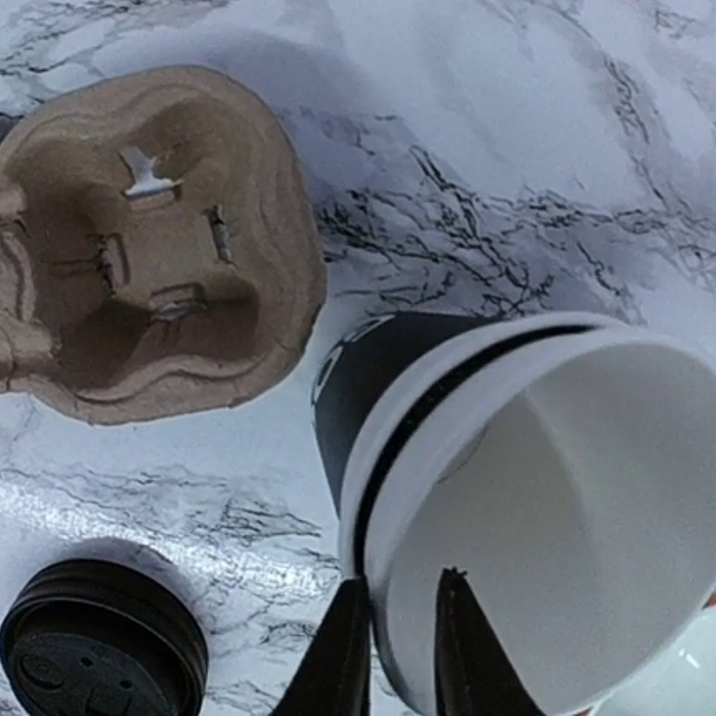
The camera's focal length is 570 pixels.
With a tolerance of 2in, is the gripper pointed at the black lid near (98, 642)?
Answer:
No.
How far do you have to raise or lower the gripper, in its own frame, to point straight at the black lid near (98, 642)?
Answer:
It's 9.1cm down.
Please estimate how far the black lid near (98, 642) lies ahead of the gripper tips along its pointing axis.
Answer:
3.5cm more.
